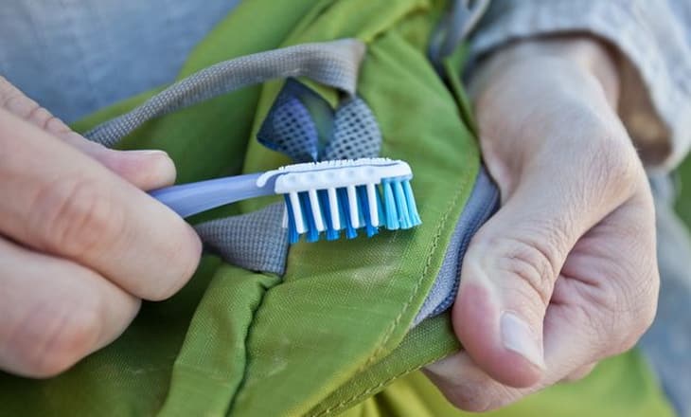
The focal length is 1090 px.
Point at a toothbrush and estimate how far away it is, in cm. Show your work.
Pixel: (315, 196)
Endpoints: (150, 192), (414, 198)
Size in pixels = sqrt((414 - 150)^2 + (198 - 192)^2) = 264 px
Real size ≈ 5.6 cm
Distance = focal length * real size / size in pixels = 1090 * 5.6 / 264 = 23.1 cm
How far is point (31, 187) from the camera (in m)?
0.207
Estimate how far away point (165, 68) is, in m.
0.295
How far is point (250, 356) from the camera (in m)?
0.224
